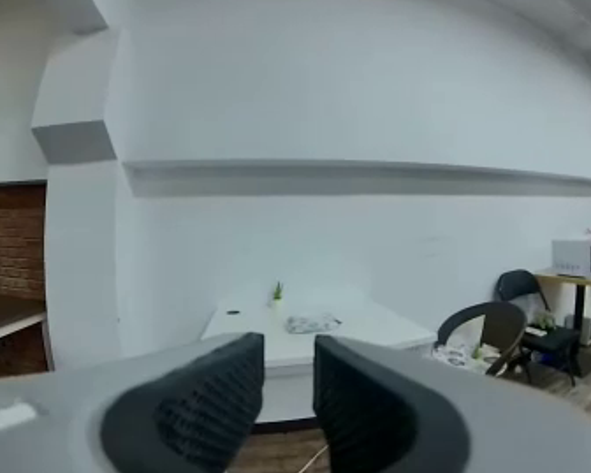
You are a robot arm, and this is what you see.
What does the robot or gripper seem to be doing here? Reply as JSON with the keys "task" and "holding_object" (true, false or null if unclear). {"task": "unclear; the open gripper is facing a white table", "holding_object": false}
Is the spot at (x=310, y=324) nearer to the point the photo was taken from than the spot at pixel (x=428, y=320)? Yes
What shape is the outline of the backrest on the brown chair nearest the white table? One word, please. Round
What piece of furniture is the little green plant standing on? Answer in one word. Table
